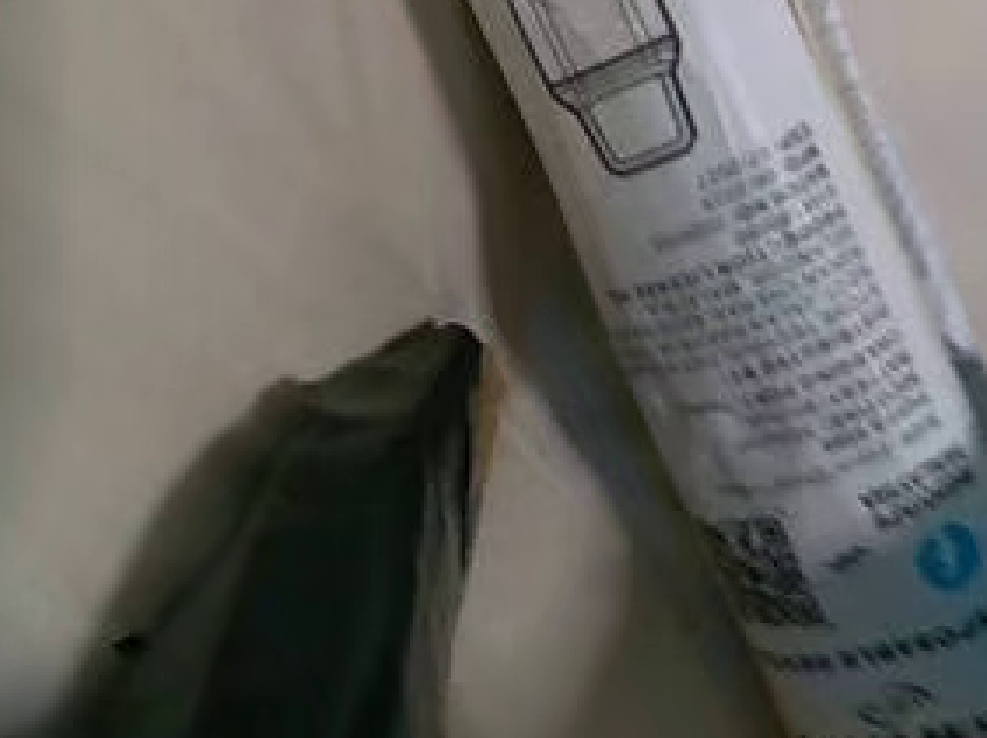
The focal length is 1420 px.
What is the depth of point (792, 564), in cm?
10.0
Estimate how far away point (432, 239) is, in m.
0.11
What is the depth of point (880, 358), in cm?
9.8
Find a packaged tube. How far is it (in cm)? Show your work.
Position in the image: (635, 96)
Edges: (541, 155), (839, 24)
Size in the image = sqrt((839 - 541)**2 + (155 - 24)**2) = 326 px
True size ~ 2.3 cm
Depth = focal length * true size / size in the image = 1420 * 2.3 / 326 = 10.0 cm
